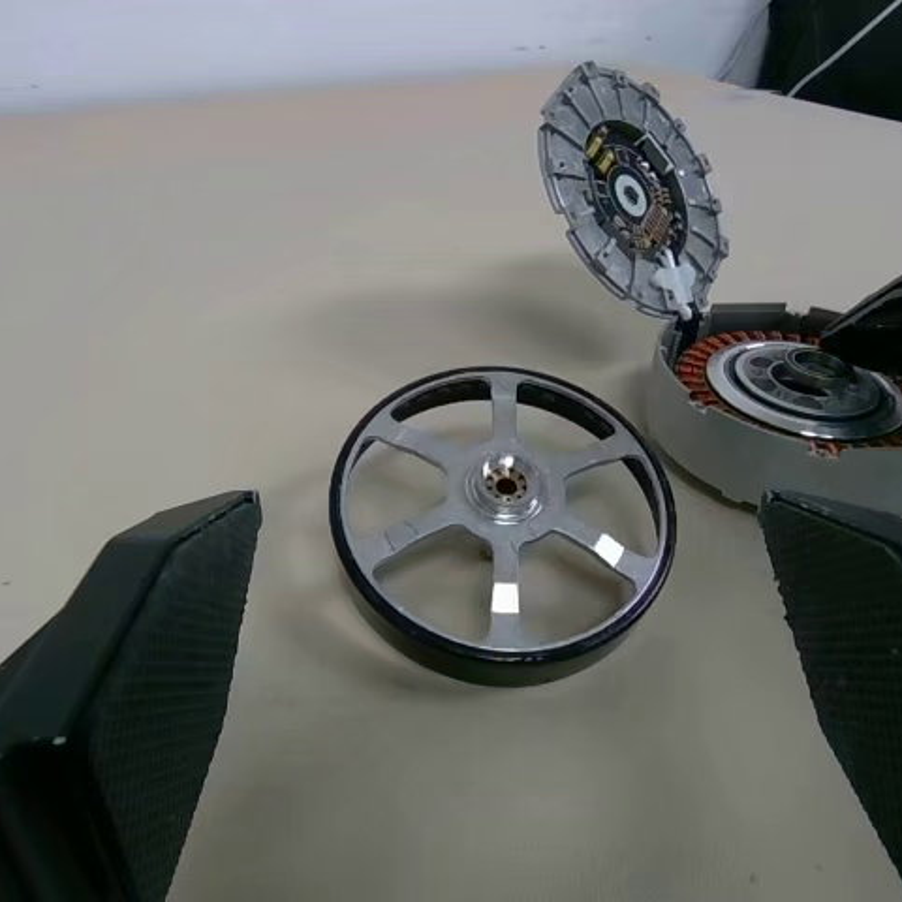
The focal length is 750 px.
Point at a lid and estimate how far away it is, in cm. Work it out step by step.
Location: (622, 170)
Opposite edges: (561, 85), (708, 305)
Size in the image = sqrt((708 - 561)**2 + (305 - 85)**2) = 265 px
Physical size ~ 8.6 cm
Distance = focal length * physical size / size in the image = 750 * 8.6 / 265 = 24.3 cm
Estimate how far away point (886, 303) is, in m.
0.216
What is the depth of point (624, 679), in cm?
16.2
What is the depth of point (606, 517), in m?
0.208
